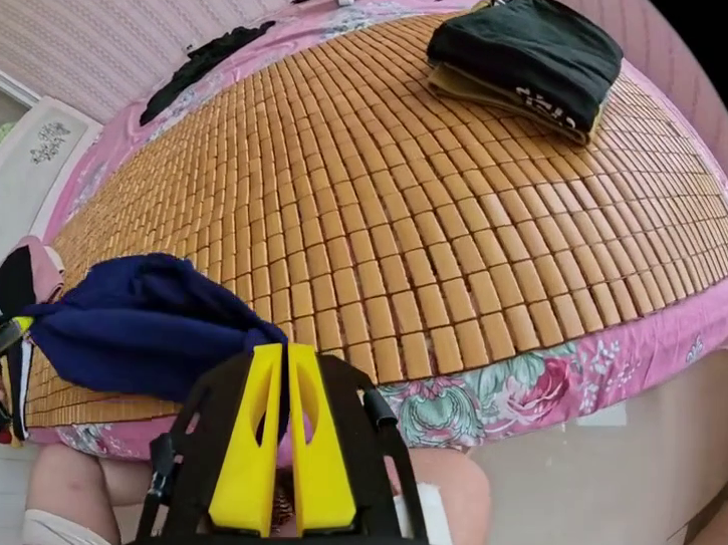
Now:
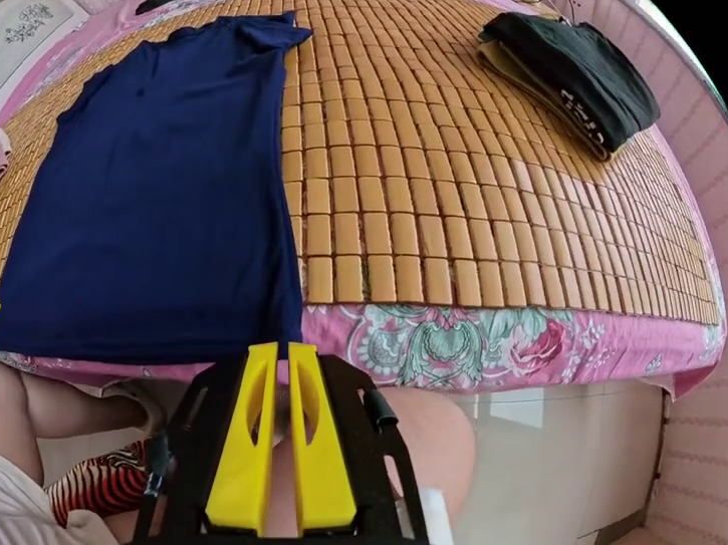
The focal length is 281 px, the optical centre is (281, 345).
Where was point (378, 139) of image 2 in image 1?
[346, 227]
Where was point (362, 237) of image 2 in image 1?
[342, 330]
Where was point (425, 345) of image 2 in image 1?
[414, 418]
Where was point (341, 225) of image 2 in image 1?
[323, 323]
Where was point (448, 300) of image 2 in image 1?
[428, 372]
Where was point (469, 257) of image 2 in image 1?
[445, 323]
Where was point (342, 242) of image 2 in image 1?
[326, 339]
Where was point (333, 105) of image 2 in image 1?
[306, 203]
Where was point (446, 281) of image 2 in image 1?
[424, 354]
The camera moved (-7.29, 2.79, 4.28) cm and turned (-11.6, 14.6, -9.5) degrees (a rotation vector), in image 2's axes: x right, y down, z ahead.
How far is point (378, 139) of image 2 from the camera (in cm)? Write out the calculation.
Same point in image 1: (346, 227)
Lens distortion: too large to triangulate
Estimated depth ≈ 23.4 cm
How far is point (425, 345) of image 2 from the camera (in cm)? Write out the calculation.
Same point in image 1: (414, 418)
Lens distortion: too large to triangulate
Estimated depth ≈ 21.9 cm
